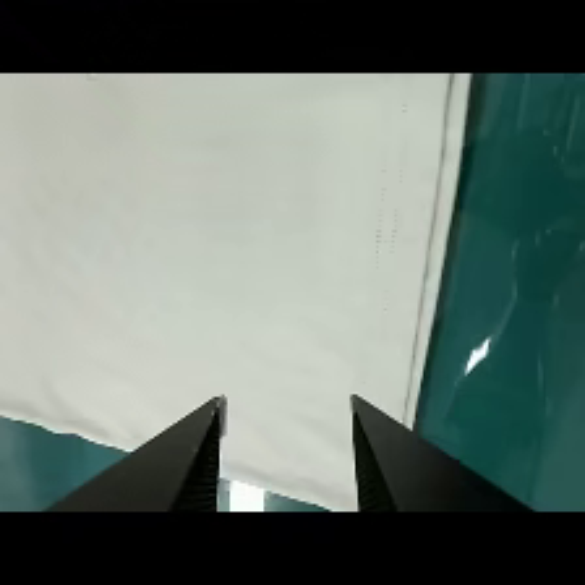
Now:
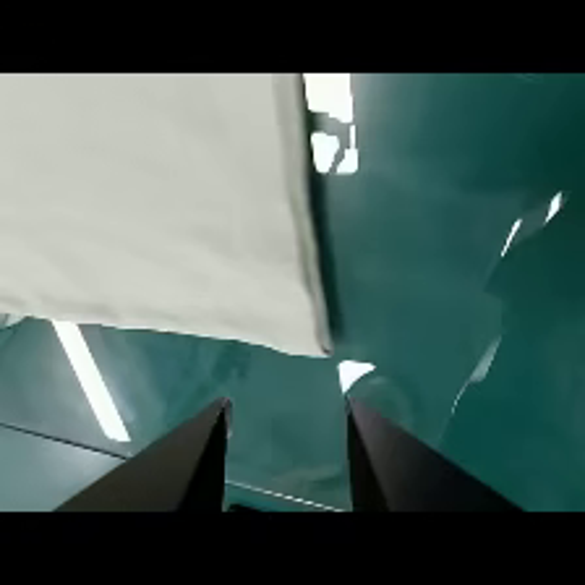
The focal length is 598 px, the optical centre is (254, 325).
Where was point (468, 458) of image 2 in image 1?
out of view
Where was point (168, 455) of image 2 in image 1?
on the gripper
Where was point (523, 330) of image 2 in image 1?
out of view
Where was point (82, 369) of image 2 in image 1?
hidden
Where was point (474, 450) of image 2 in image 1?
out of view
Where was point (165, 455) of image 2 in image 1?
on the gripper
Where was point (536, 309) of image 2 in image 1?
out of view
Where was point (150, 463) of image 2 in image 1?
on the gripper
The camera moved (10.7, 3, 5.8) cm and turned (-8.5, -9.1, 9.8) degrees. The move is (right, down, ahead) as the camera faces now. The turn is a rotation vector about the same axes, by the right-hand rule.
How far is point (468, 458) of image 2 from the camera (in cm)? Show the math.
In image 1: out of view, so can't triangulate
Estimated depth ≈ 26.8 cm
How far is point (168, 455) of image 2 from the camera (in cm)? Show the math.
In image 1: it moves with the camera, so can't triangulate
Estimated depth ≈ 12.6 cm
